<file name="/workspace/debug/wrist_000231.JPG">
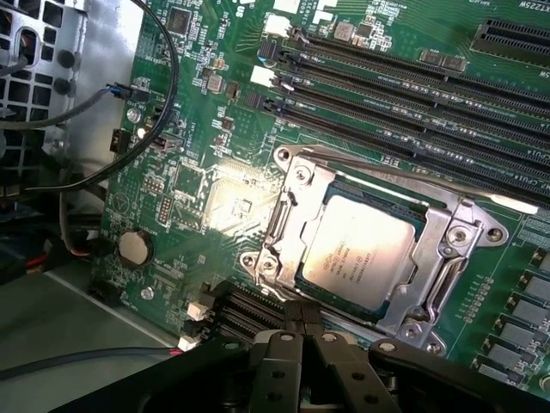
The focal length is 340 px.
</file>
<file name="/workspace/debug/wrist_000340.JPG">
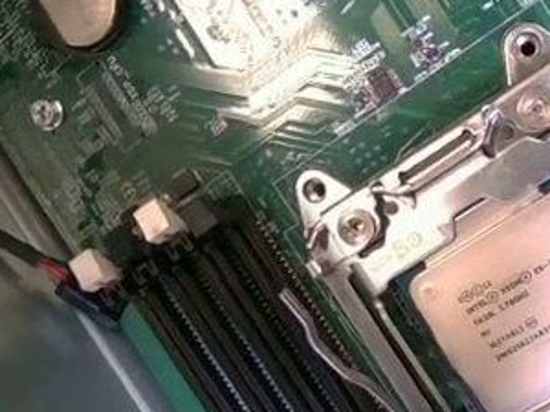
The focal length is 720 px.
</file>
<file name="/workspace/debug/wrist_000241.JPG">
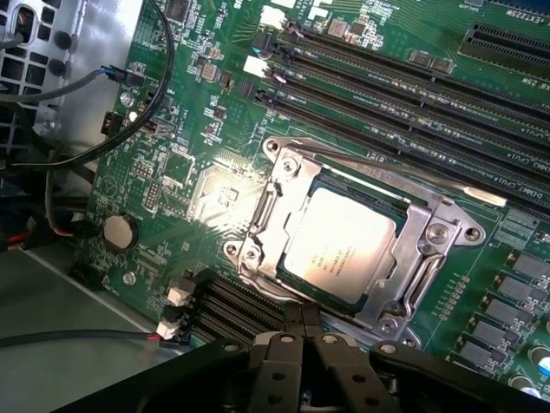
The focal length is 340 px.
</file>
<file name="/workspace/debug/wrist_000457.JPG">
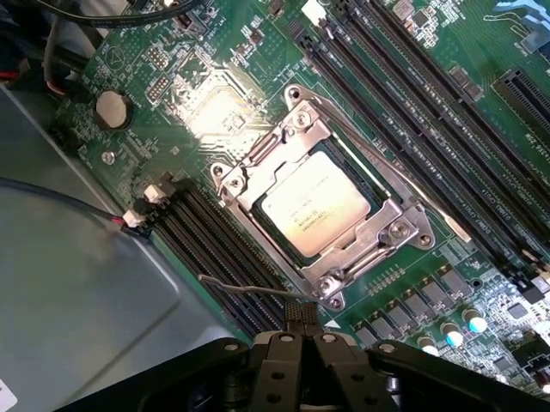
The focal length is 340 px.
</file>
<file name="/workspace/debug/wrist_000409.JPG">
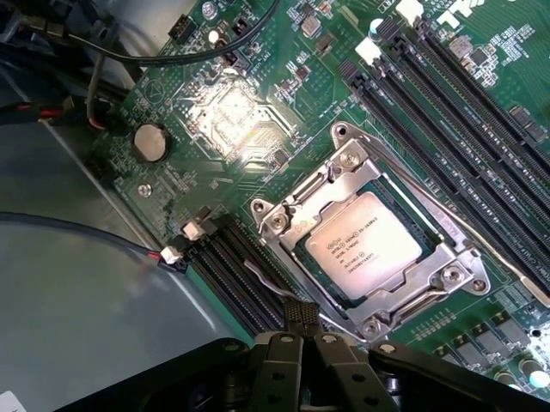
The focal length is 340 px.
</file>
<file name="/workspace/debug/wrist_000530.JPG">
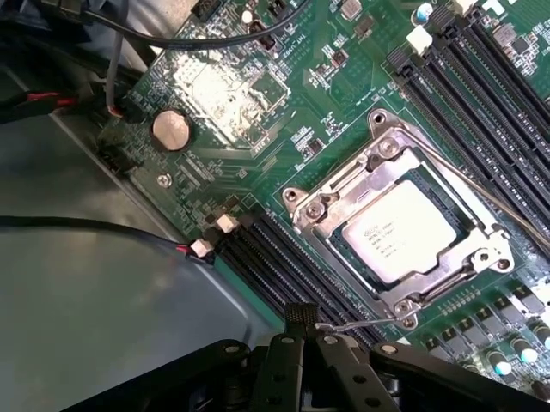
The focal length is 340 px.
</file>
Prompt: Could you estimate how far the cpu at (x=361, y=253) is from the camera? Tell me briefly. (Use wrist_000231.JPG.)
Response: About 0.145 metres from the camera.

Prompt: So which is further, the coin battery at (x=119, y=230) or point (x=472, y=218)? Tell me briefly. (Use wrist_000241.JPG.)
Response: The coin battery at (x=119, y=230) is farther.

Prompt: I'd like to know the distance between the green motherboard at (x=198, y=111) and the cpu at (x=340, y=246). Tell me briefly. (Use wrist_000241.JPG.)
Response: Somewhere around 0.096 metres.

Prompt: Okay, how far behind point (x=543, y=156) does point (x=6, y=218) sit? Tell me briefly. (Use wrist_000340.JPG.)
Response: Something like 0.042 metres.

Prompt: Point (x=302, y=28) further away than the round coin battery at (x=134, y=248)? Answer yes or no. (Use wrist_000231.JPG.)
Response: No

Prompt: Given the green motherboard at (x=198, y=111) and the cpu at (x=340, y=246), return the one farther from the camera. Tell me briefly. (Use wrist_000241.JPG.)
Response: Looks like the green motherboard.

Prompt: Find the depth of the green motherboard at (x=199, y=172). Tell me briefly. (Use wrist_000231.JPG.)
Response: 0.174 metres from the camera.

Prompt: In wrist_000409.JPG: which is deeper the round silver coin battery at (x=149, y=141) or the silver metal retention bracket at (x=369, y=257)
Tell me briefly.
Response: The round silver coin battery lies farther out.

